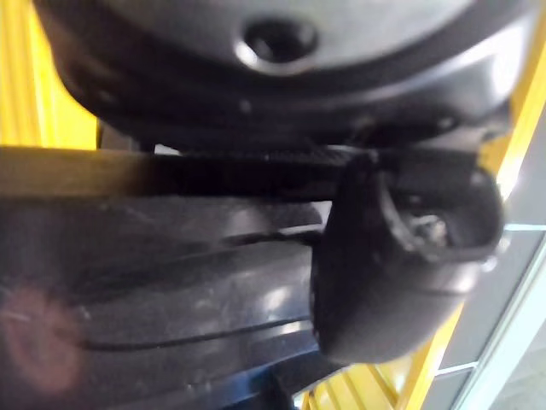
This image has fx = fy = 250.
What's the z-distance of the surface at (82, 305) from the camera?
0.066 m
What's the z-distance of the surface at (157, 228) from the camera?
0.065 m
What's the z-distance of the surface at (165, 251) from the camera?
0.068 m
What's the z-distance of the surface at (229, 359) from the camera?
0.087 m
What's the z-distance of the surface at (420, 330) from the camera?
0.060 m
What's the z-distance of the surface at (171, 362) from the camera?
0.081 m
